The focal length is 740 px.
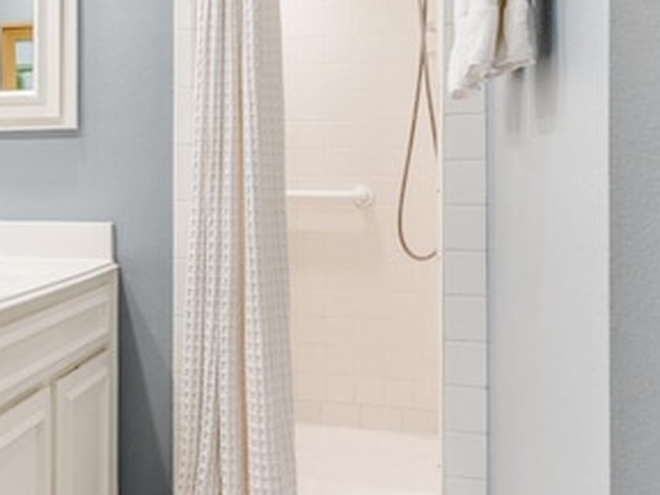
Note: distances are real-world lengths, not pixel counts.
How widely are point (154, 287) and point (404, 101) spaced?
1435 millimetres

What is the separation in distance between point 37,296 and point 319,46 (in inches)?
73.2

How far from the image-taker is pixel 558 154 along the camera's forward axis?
1211 millimetres

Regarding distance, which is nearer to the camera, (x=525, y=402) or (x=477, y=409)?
(x=525, y=402)

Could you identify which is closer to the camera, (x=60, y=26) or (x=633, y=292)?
(x=633, y=292)

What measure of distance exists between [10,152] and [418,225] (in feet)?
5.44

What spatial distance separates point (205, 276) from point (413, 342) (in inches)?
54.4

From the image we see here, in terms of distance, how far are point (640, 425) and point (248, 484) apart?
1.24m

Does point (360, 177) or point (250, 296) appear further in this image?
point (360, 177)

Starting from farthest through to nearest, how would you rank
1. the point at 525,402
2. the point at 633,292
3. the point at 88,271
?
the point at 88,271 → the point at 525,402 → the point at 633,292

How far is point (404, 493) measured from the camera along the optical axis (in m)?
2.33

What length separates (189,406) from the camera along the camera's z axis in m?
2.01

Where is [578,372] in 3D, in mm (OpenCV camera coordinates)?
(331, 166, 1131)

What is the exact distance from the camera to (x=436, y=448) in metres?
2.93

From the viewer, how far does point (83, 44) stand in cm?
201

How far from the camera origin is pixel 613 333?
99 cm

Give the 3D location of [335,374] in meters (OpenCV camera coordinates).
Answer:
(0.00, 0.51, 3.16)

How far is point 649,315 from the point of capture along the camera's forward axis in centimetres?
99

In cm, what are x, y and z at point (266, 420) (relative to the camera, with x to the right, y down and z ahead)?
(-17, 44, 198)

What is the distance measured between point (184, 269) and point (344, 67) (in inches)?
54.1

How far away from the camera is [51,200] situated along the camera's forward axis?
2054 millimetres

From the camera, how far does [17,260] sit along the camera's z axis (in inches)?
79.2

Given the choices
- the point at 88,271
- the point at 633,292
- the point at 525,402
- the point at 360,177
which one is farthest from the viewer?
the point at 360,177
